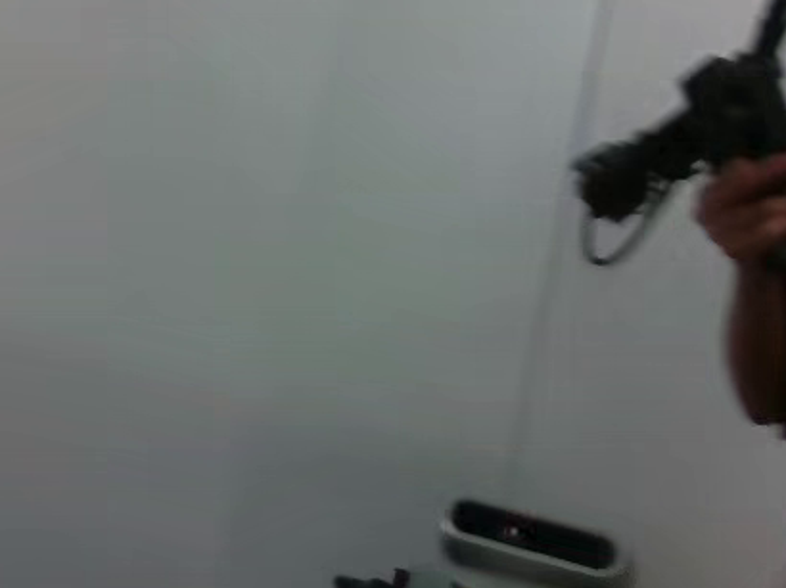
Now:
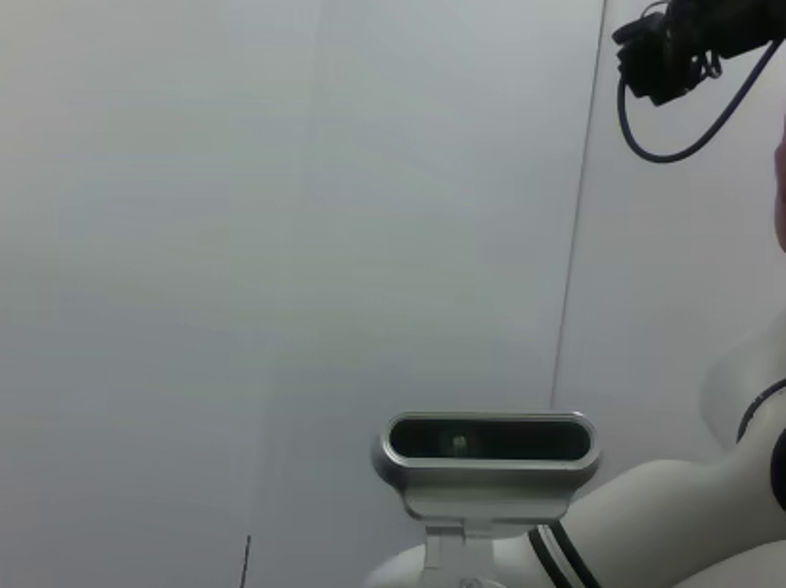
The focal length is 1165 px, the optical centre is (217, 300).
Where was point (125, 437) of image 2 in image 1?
[93, 527]
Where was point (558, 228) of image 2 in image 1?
[521, 326]
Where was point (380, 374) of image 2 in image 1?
[342, 459]
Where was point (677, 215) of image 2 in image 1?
[635, 320]
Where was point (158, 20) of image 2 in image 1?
[151, 121]
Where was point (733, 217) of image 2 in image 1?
[688, 325]
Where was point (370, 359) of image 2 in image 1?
[333, 444]
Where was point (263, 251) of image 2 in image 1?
[239, 351]
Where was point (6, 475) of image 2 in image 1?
out of view
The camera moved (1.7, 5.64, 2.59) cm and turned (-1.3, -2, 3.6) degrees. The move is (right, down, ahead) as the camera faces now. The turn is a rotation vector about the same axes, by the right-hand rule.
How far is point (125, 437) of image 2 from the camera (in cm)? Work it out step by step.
Match in image 1: (93, 527)
Lens distortion: small
Without the rotation = (93, 527) rotated by (1.3, 2, -3.6) degrees = (148, 505)
Shift in y = 505 - 437 = 68 px
Pixels from centre = 505 - 300 = 205 px
Depth = (focal length · move down - pixels from centre · move ahead) / shift = (1165 · 5.64 - 205 · 2.59) / 68 = (6570.6 - 530.95) / 68 = 6039.65 / 68 = 88.8 cm
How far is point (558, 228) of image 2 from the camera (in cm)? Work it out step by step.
Match in image 1: (521, 326)
Lens distortion: small
Without the rotation = (521, 326) rotated by (1.3, 2, -3.6) degrees = (565, 279)
Shift in y = 279 - 228 = 51 px
Pixels from centre = 279 - 300 = -21 px
Depth = (focal length · move down - pixels from centre · move ahead) / shift = (1165 · 5.64 - (-21) · 2.59) / 51 = (6570.6 - (-54.39)) / 51 = 6624.99 / 51 = 129.9 cm
